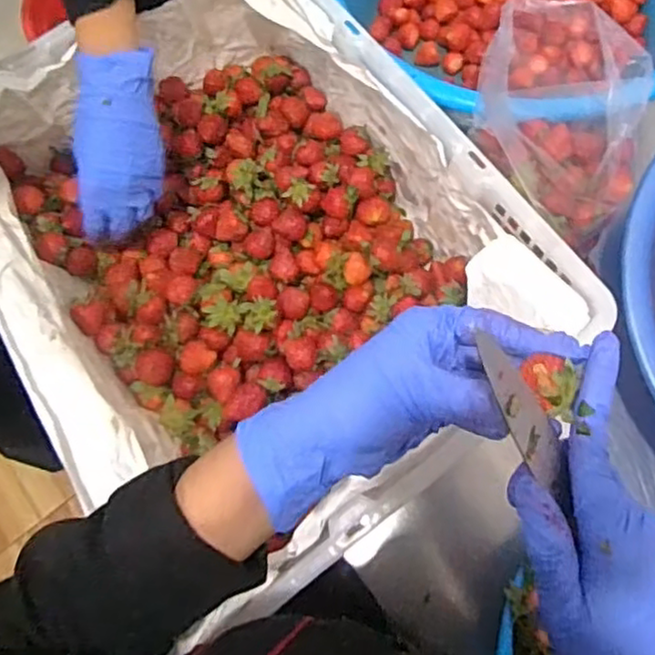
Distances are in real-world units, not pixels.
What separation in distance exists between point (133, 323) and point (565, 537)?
1.392 feet

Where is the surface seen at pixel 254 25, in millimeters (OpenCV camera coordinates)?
(-73, -313, 668)

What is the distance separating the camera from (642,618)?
294mm

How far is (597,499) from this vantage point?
0.947 ft

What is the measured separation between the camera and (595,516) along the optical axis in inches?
11.32

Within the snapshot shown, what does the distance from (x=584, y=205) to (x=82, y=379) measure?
383 millimetres

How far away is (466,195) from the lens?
0.517 metres

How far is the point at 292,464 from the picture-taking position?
1.052 ft

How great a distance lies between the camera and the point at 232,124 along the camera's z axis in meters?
0.667

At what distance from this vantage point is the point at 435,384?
30.1 cm

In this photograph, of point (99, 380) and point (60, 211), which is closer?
point (99, 380)

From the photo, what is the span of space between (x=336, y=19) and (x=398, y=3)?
0.669ft

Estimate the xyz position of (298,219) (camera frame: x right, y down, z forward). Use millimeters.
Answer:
(-24, -101, 606)

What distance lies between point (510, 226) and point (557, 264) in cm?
4.8

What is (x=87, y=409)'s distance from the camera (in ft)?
1.581

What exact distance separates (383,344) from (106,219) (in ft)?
1.058

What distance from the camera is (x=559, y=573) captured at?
286 mm

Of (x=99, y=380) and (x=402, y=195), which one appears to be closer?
(x=99, y=380)

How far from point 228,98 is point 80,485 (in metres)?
0.372

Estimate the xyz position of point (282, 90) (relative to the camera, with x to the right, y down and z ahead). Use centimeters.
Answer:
(-4.2, -24.0, 65.6)
